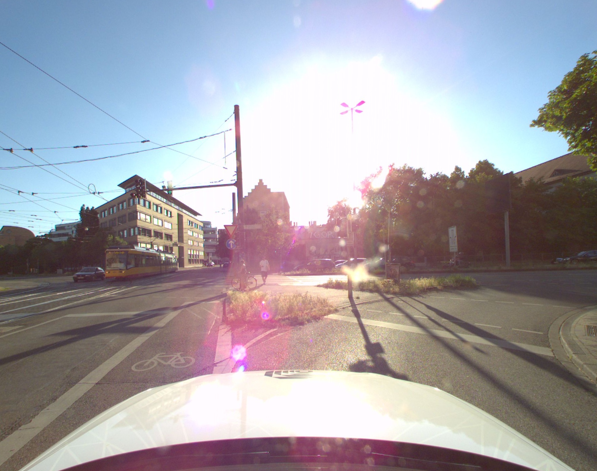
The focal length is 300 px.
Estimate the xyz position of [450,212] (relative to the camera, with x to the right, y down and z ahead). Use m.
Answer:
(19.55, -2.81, 39.70)

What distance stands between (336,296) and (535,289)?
348 inches

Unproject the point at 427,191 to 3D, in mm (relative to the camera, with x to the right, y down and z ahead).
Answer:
(22247, -7447, 53550)

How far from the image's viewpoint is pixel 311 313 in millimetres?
7925

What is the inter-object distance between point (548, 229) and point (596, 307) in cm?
3467

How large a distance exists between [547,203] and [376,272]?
93.7 ft

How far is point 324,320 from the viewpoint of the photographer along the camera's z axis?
23.3 ft

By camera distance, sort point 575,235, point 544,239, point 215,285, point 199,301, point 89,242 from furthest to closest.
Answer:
1. point 89,242
2. point 544,239
3. point 575,235
4. point 215,285
5. point 199,301

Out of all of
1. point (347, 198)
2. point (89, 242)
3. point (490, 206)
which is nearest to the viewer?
point (490, 206)

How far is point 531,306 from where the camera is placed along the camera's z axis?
920 cm

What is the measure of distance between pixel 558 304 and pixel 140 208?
7451 cm

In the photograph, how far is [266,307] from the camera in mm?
7795

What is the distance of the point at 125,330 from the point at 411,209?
5216 cm

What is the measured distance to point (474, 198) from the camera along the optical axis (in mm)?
39999

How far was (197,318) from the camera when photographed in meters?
7.79

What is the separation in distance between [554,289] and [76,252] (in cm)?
7714

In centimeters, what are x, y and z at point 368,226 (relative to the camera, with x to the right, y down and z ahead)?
(975, -110, 4260)

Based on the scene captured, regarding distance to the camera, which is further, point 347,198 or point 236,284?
point 347,198

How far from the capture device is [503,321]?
713cm

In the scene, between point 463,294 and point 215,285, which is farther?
point 215,285

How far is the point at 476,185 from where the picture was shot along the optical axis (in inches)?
1647

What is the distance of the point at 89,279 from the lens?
27.0 m
